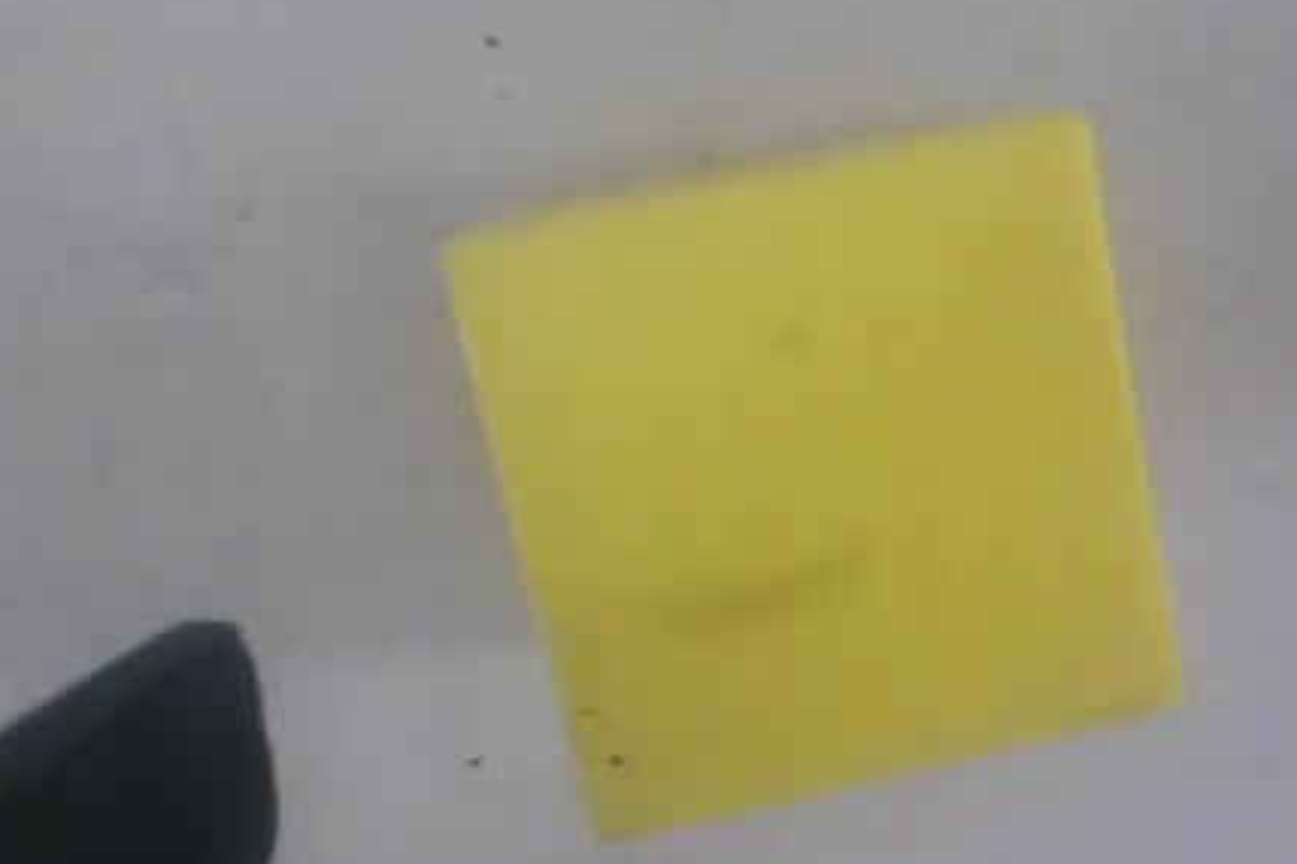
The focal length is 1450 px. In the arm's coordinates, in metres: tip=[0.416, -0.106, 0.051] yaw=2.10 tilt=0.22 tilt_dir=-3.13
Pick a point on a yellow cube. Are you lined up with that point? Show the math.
Yellow cube: pixel (813, 422)
Going straight down, the gripper lands at: (799, 726)
Error right in the picture ~ 0.001 m
Error up in the picture ~ 0.029 m
Picture right, in the arm's axes = (cos(yaw), sin(yaw)) = (cos(2.10), sin(2.10)) = (-0.505, 0.863)
Picture up, in the arm's axes = (-sin(yaw), cos(yaw)) = (-0.863, -0.505)
Move = error right * picture right + error up * picture up = 0.001 * (-0.505, 0.863) + 0.029 * (-0.863, -0.505) = (-0.026, -0.014) m
Goal = tip + move = (0.416, -0.106) + (-0.026, -0.014) = (0.390, -0.120) m
Length of the move = sqrt((-0.026)**2 + (-0.014)**2) = 0.030 m
Lined up (within 0.02 m)? 0.030 >= 0.02, so no
